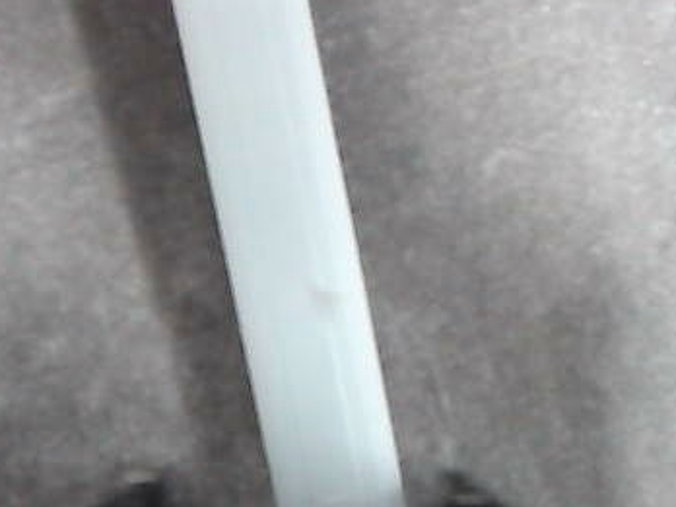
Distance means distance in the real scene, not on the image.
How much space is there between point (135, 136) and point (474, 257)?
57 millimetres

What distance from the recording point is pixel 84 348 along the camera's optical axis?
0.135 meters

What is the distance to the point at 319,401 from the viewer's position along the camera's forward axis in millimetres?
121

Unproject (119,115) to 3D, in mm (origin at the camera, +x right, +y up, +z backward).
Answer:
(-35, 22, -141)

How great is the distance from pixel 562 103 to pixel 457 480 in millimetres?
63

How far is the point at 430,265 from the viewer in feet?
0.464

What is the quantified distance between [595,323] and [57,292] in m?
0.085

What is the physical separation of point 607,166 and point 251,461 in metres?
0.074

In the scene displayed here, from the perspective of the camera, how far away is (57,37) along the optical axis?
142 millimetres

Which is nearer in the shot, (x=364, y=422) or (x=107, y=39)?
(x=364, y=422)

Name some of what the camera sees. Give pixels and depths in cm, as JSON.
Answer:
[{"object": "cup brush", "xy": [286, 282], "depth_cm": 12.2}]

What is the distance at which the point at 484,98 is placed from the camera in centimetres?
14.6

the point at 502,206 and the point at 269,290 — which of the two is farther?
the point at 502,206

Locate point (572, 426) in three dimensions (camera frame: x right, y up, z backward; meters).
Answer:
(0.037, -0.028, -0.140)

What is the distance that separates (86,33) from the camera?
0.142m

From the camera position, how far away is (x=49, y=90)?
140mm

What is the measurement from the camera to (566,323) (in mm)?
143
